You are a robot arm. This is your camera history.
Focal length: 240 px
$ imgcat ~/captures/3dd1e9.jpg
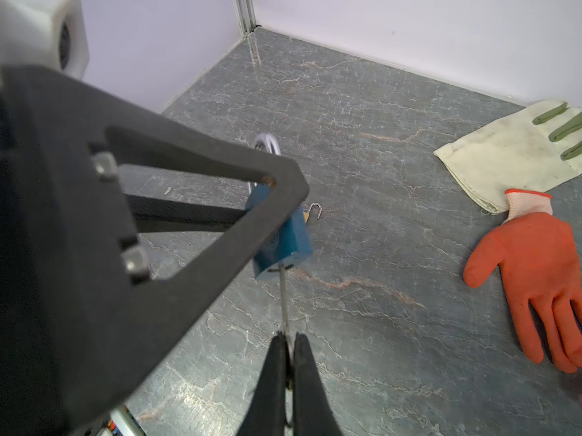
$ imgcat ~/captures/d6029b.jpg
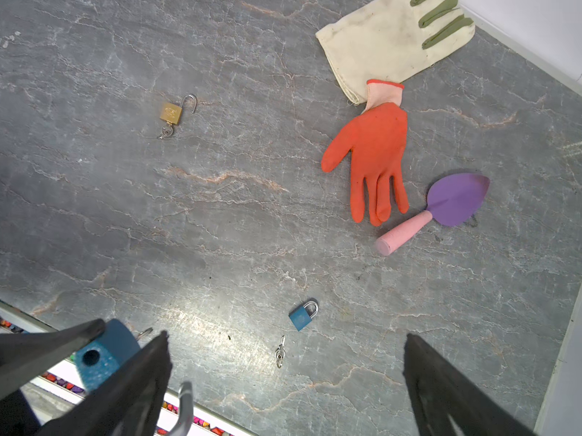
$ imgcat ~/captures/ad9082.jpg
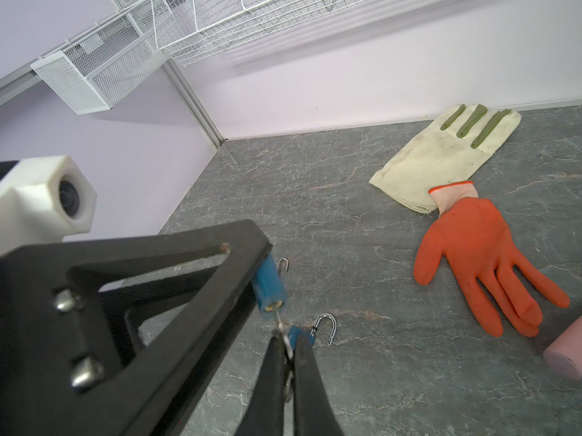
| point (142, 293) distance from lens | 10.7 centimetres |
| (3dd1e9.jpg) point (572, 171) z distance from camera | 37.0 centimetres |
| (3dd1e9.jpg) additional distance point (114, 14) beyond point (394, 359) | 12.9 centimetres |
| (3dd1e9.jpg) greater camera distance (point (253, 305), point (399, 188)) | point (399, 188) |
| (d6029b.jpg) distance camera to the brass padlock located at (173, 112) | 34.2 centimetres |
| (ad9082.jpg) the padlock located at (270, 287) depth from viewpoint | 9.6 centimetres |
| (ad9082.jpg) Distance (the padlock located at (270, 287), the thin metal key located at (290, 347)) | 2.1 centimetres |
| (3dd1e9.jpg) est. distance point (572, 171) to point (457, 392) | 35.2 centimetres |
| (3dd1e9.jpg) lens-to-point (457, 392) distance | 27.8 centimetres |
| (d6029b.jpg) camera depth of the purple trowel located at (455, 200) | 38.9 centimetres |
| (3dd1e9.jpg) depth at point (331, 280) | 34.2 centimetres |
